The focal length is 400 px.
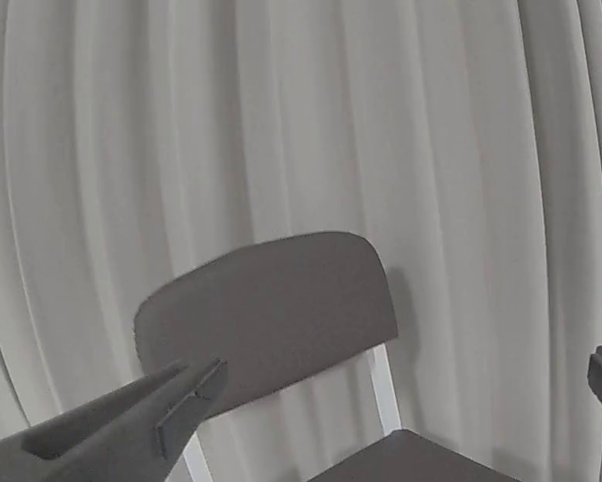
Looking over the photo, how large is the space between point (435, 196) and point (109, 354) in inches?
30.75

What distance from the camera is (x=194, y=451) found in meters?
0.54

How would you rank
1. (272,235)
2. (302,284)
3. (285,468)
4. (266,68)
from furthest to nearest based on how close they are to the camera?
(285,468) → (272,235) → (266,68) → (302,284)

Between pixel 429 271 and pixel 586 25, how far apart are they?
562 mm

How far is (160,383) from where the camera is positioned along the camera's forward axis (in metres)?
0.09

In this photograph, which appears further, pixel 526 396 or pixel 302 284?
pixel 526 396

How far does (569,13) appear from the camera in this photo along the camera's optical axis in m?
0.54

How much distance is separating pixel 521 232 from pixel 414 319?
264 millimetres

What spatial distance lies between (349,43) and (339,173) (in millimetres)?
257

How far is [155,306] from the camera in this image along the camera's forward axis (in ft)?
1.68

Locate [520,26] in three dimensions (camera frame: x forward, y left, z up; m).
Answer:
(0.568, -0.382, 0.378)

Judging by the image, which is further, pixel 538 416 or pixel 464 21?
pixel 538 416

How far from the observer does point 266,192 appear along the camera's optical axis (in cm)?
74.1

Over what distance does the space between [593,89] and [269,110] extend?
60.6 centimetres

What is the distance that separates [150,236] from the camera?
0.81 meters

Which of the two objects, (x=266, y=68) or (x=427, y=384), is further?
(x=427, y=384)

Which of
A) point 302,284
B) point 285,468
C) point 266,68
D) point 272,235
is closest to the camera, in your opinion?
point 302,284

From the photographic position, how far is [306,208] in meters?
0.71

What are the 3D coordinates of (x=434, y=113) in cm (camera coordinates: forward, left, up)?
(64.1, -23.0, 22.0)

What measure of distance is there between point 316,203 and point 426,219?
19.7 centimetres

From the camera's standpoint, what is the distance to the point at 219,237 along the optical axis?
74.4 cm

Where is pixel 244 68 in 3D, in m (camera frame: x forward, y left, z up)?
(0.723, 0.117, 0.322)

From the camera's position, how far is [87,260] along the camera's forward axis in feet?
2.81
